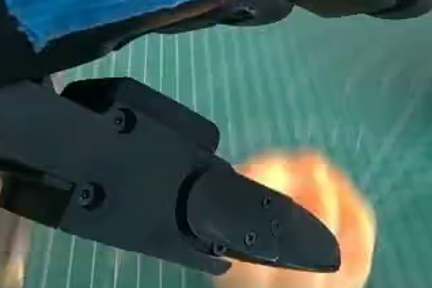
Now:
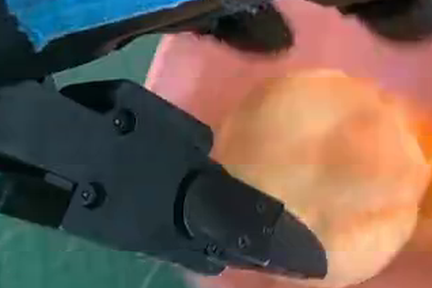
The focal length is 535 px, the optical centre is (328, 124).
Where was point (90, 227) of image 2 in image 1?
on the gripper
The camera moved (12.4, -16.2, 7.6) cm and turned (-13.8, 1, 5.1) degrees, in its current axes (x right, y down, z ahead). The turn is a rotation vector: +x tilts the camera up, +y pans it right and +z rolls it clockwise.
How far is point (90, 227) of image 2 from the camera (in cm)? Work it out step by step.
Same point in image 1: it moves with the camera, so can't triangulate
Depth ≈ 8.2 cm
